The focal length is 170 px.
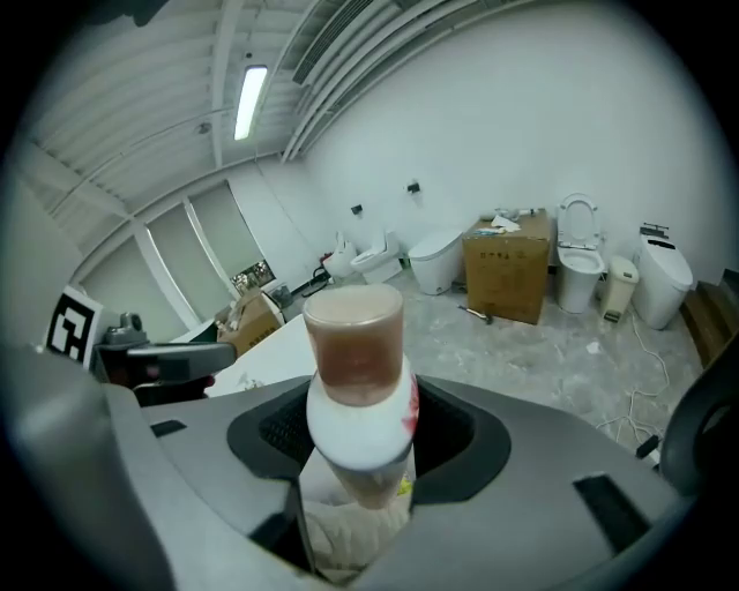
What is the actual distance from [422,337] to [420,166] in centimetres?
181.8

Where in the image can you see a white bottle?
(355, 416)

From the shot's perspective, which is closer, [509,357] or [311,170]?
[509,357]

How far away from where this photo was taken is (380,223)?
8.542 ft

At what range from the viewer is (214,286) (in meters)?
2.464

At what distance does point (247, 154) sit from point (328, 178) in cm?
153.3

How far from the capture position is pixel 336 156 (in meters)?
2.381

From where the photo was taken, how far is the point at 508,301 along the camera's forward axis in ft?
3.536

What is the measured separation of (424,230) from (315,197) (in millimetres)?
2486

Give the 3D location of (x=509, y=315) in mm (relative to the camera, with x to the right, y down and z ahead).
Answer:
(1061, 170, 1120)

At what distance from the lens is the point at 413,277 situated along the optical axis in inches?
88.67

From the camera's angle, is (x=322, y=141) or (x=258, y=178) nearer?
(x=322, y=141)

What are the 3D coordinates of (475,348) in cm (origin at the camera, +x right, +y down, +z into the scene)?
(73.0, 38.2, 108.5)

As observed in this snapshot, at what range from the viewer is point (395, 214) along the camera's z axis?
2.315 meters

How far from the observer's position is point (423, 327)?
1.454 metres

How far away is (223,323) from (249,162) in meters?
2.946

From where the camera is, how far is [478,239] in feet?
3.360

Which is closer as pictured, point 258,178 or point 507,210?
point 507,210
